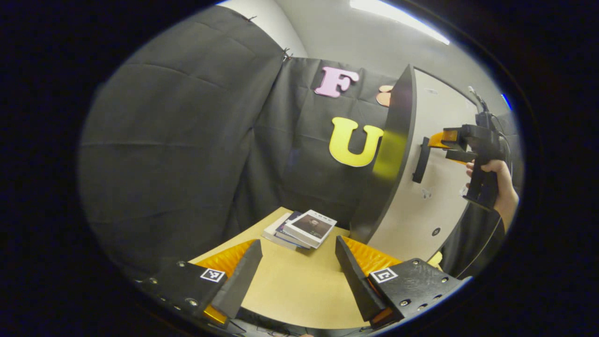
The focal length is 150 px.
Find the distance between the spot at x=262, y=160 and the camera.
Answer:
99.3 cm or so.
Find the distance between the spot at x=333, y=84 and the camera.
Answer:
90.7 cm or so.
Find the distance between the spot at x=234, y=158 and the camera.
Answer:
87.6 cm or so.
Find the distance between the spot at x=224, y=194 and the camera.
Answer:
86.8 cm or so.
